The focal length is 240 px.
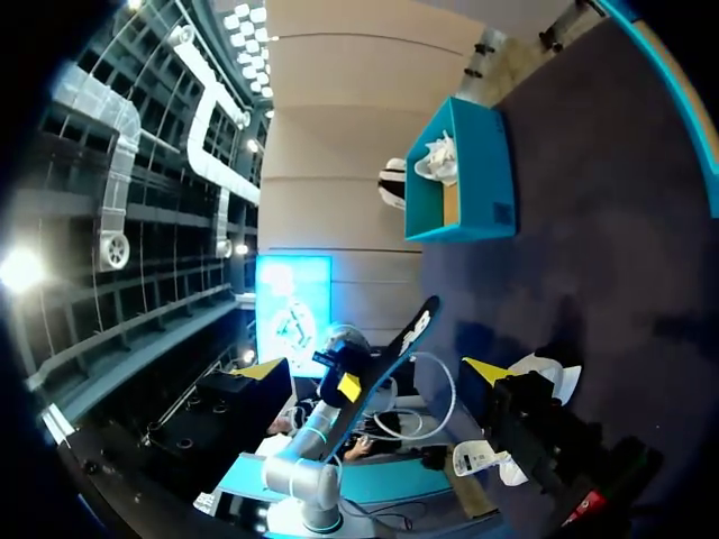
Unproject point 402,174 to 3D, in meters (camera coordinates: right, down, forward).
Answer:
(0.202, -0.755, 1.640)

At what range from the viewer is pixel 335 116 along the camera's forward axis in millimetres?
1857

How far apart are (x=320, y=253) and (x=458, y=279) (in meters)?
1.576

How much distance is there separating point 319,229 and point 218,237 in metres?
3.815

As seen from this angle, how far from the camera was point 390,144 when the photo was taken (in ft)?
6.482

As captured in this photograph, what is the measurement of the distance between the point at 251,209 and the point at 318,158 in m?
4.488

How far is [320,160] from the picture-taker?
191.4 centimetres

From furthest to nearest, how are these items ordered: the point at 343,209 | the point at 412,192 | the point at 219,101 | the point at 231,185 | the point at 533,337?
the point at 231,185 > the point at 219,101 > the point at 343,209 > the point at 412,192 > the point at 533,337

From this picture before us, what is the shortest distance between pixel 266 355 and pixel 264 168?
1.673 m

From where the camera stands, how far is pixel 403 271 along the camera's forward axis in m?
2.213

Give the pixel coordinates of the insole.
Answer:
(404,337)

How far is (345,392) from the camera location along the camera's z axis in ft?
0.922

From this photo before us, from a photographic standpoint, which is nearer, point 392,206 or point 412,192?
point 412,192

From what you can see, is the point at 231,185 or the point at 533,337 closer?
the point at 533,337

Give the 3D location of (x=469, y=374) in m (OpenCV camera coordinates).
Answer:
(0.046, 0.048, 0.102)

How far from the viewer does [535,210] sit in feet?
1.177

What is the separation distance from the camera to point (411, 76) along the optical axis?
1497mm

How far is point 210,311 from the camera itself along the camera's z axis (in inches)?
180.37
